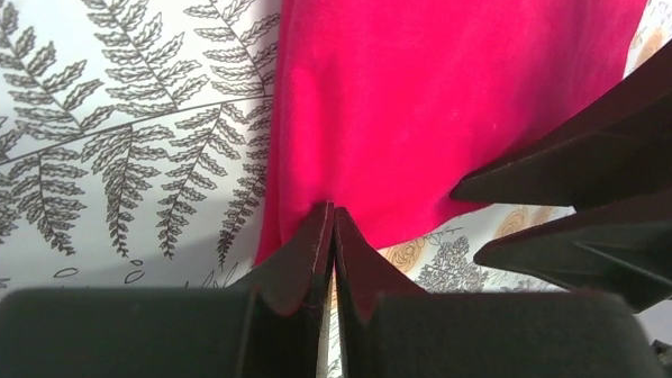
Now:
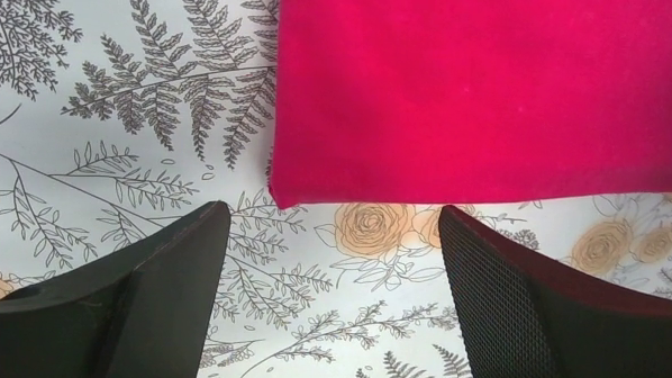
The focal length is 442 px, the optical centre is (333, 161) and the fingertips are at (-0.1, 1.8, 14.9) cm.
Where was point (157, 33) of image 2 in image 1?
[38, 63]
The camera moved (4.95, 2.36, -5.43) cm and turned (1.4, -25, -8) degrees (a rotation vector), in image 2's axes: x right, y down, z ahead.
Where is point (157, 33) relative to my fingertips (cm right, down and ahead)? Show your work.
Match in image 1: (38, 63)
Lens distortion: small
Corrected for the turn = (38, 63) rotated by (-1.4, 25, 8) degrees = (278, 67)
Parallax in x = 278 - 157 = 121 px
Pixels from centre = 278 - 333 = -55 px
Depth = (focal length * move right - pixels from centre * move ahead) / parallax = (442 * 4.95 - (-55) * (-5.43)) / 121 = (2187.9 - 298.65) / 121 = 1889.25 / 121 = 15.6 cm
Right of the camera = (x - centre x) * depth / focal length = (157 - 333) * 15.6 / 442 = -6.2 cm
Down from the camera = (y - centre y) * depth / focal length = (33 - 161) * 15.6 / 442 = -4.5 cm
From the fingertips = (right, down, depth) - fingertips = (-6.2, -4.5, 15.6) - (-0.1, 1.8, 14.9) = (-6.1, -6.3, 0.7) cm
Would the fingertips close on that exact spot? no
